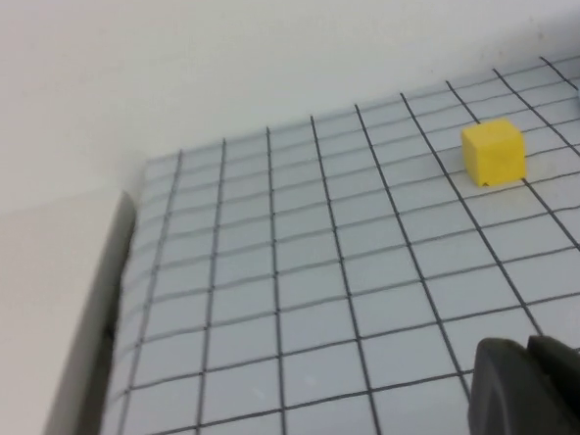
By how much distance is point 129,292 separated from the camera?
0.459 m

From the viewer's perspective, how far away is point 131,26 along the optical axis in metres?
0.598

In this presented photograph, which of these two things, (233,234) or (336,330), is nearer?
(336,330)

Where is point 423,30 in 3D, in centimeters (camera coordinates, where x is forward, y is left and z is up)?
(62.0, -13.7, 19.2)

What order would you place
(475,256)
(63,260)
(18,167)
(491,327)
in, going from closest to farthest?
(491,327) < (475,256) < (63,260) < (18,167)

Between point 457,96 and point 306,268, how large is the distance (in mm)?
296

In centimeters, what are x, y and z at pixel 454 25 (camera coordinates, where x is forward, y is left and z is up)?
(62.0, -16.8, 19.7)

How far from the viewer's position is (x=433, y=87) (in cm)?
65.0

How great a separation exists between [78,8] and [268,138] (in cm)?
22.3

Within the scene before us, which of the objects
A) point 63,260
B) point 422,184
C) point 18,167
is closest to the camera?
point 422,184

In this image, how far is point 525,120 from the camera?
53.5cm

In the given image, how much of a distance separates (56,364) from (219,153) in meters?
0.283

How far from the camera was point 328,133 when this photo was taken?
24.14 inches

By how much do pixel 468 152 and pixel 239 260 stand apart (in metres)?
0.195

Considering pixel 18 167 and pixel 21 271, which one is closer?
pixel 21 271

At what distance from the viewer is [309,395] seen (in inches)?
12.90

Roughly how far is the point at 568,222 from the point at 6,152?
56.2 cm

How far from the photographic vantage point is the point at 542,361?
0.101m

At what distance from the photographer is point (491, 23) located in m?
0.623

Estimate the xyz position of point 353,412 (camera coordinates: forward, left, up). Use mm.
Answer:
(311, -33, -102)

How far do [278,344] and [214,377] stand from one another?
0.143ft

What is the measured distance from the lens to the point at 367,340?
352mm
